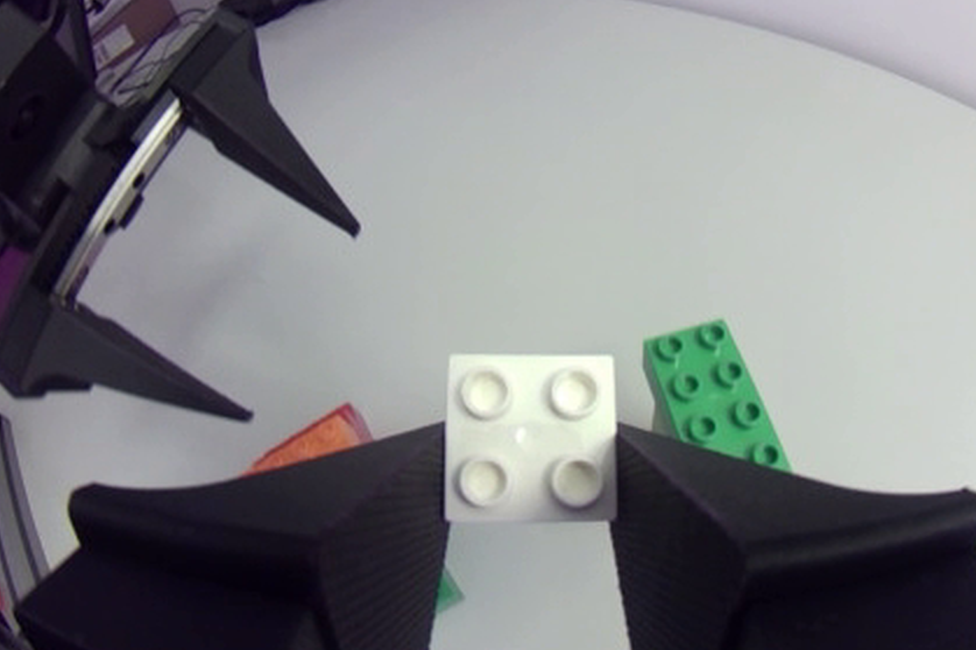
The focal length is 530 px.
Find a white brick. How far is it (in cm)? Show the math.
Pixel: (529, 406)
Opposite edges: (529, 355), (529, 520)
Size in the image = 520 − 355 = 165 px
Real size ≈ 3.1 cm
Distance from the camera = focal length × real size / size in the image = 530 × 3.1 / 165 = 10.0 cm
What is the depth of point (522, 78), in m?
0.502
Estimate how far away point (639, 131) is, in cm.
42.2
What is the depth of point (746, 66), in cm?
47.1
